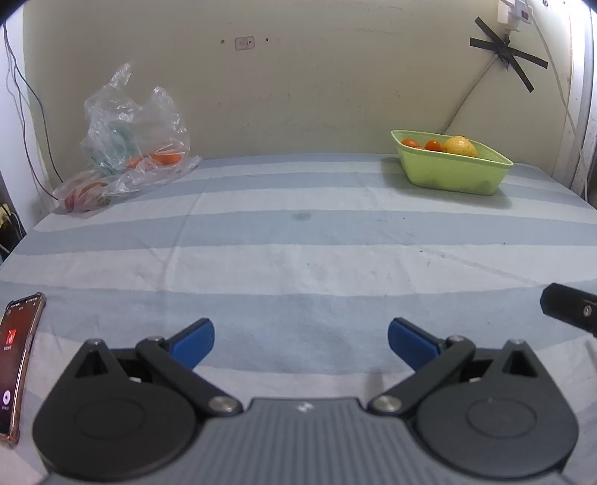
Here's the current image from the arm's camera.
please estimate depth for point (x=227, y=250)
I need it in cm. -> 25.8
Seen from the camera, which is farther off, point (x=422, y=85) or point (x=300, y=308)? -> point (x=422, y=85)
depth of point (x=299, y=363)
I need it in cm. -> 16.4
At what distance from the camera does point (x=397, y=165) appear (cm)? -> 43.8
